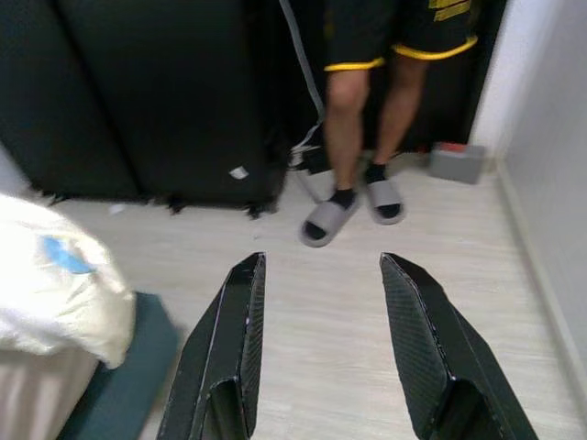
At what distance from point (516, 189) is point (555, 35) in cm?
40.4

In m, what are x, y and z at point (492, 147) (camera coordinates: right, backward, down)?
(0.672, -1.255, -0.237)

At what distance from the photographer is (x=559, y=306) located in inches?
32.15

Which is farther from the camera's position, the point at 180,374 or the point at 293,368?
the point at 293,368

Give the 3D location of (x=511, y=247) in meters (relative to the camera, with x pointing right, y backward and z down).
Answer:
(0.628, -1.074, 0.085)

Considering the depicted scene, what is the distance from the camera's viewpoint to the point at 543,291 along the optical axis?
883 mm

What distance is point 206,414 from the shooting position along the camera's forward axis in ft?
0.209

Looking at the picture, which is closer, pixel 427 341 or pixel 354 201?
pixel 427 341

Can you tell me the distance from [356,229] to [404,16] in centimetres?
60.2

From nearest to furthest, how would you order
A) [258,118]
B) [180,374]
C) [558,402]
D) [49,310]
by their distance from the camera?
[180,374] → [49,310] → [558,402] → [258,118]

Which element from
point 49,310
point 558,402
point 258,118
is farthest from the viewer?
point 258,118

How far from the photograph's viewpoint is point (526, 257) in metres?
1.002

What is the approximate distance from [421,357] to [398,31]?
0.962m

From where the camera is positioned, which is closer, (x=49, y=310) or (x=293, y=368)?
(x=49, y=310)

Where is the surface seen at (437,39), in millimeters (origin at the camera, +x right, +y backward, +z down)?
(335, -863, -412)

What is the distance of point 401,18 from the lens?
86.3 centimetres

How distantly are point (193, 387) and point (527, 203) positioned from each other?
1.142 metres

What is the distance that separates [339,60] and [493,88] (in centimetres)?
57.7

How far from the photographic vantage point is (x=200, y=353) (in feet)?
0.237

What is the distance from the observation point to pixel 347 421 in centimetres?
78.4

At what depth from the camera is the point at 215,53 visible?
34.96 inches

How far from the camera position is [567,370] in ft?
2.555

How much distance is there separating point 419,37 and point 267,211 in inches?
27.13
